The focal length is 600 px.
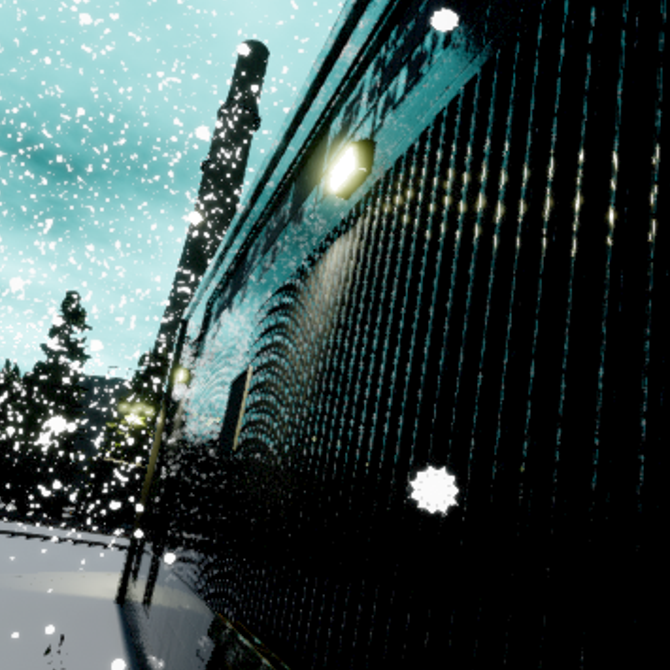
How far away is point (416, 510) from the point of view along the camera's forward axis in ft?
8.96

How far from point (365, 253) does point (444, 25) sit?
1.49 m

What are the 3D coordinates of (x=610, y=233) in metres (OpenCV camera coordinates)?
(0.91, -0.33, 2.10)

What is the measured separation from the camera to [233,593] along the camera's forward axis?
524cm

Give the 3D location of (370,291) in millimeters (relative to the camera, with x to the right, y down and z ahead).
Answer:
(233, -280, 4042)

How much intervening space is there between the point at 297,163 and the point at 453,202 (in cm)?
507

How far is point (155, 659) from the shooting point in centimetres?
813

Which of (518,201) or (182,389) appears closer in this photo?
(518,201)

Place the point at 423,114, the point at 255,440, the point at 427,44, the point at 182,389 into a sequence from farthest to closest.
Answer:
the point at 182,389
the point at 255,440
the point at 427,44
the point at 423,114

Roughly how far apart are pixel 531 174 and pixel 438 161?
1.02 metres

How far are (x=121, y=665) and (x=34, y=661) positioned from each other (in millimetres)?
2847

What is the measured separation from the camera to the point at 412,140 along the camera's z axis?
4.08m

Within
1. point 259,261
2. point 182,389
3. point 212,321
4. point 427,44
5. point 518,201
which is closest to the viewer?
point 518,201

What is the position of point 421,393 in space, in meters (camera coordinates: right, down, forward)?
(0.43, 0.29, 3.00)

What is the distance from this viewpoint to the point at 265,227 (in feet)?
31.5

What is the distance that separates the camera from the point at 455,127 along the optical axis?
350 cm

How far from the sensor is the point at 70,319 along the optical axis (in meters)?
54.2

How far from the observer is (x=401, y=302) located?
11.6ft

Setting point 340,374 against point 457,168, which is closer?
point 457,168

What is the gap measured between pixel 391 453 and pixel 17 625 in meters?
10.8

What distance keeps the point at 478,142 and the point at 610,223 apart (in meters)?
1.25

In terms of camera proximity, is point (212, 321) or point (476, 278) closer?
point (476, 278)

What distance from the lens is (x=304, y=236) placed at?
6233 millimetres
